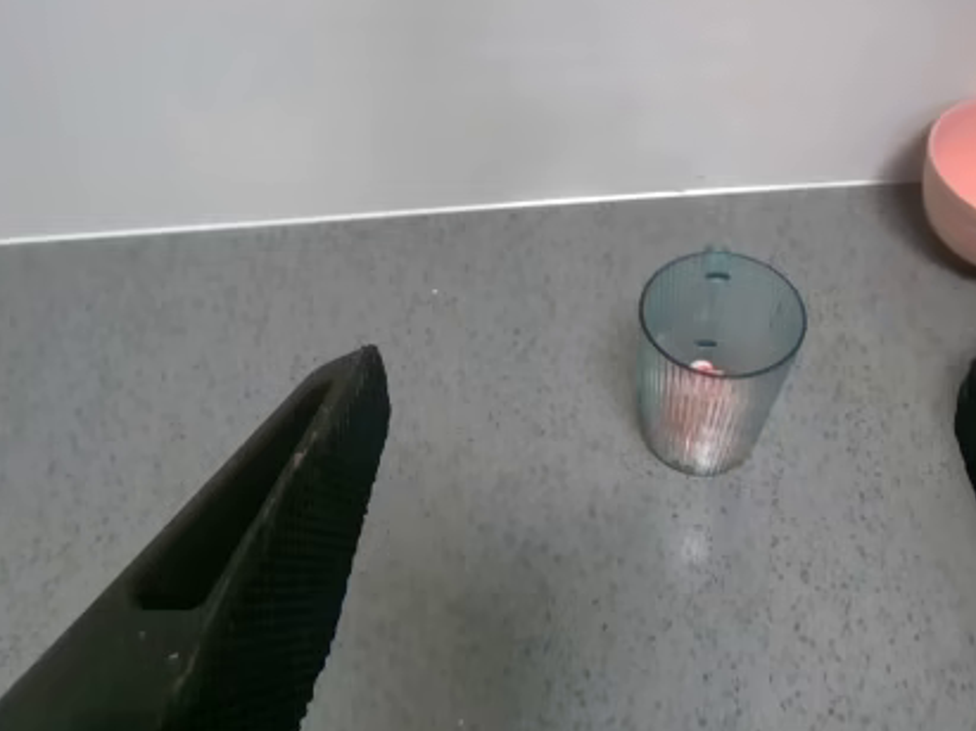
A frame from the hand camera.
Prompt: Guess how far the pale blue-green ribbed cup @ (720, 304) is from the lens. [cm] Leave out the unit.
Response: 43.8

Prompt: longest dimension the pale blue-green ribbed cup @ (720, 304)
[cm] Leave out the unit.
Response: 12.1

